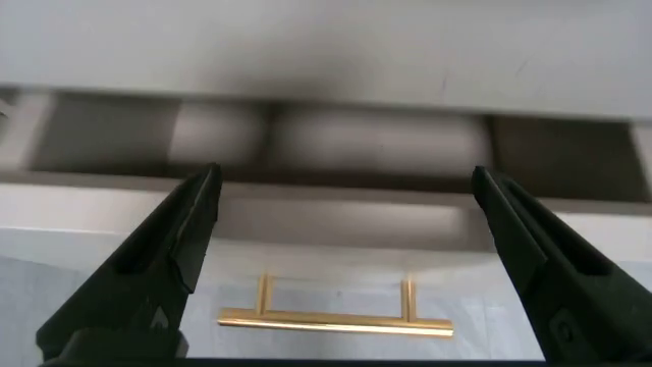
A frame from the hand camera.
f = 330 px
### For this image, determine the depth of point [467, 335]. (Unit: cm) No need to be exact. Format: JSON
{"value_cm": 58}

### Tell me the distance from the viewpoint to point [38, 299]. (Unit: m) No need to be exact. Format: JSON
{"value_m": 0.62}

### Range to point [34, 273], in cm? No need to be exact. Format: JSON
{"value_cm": 64}

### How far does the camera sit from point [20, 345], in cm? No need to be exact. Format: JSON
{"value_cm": 60}

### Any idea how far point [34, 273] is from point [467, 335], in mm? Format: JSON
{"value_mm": 819}

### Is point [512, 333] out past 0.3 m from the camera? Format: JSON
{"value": true}

